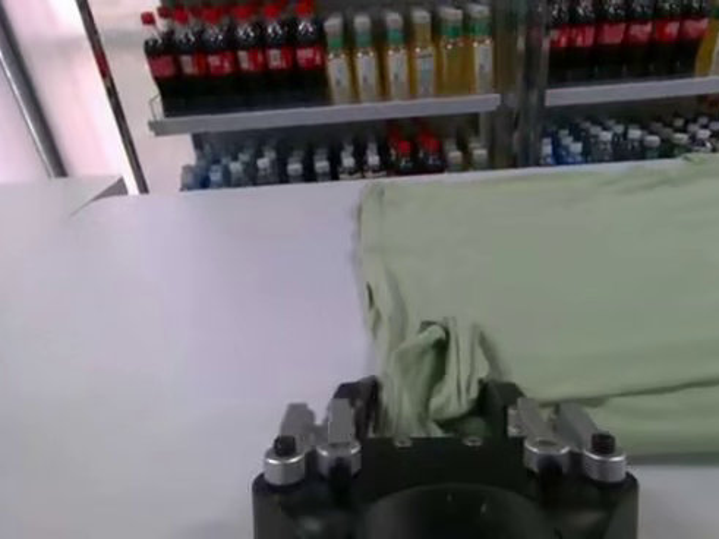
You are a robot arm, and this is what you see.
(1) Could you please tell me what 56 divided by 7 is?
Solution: 56 divided by 7 is 8.
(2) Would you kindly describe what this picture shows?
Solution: A robot gripper is holding a bunched part of a pale green cloth on a white surface, with shelves of bottled drinks in the background.
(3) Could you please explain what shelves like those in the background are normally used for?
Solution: They are normally used for storing or displaying items.
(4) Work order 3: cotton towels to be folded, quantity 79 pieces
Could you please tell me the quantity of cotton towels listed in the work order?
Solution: 79 pieces
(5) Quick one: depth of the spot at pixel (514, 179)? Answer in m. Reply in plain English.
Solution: The z-distance from the camera to the spot at pixel (514, 179) is 0.487 m.
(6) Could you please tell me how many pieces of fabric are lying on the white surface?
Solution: Just one
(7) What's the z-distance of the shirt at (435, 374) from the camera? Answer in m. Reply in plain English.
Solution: The distance between the lens and the shirt at (435, 374) is 0.262 m.
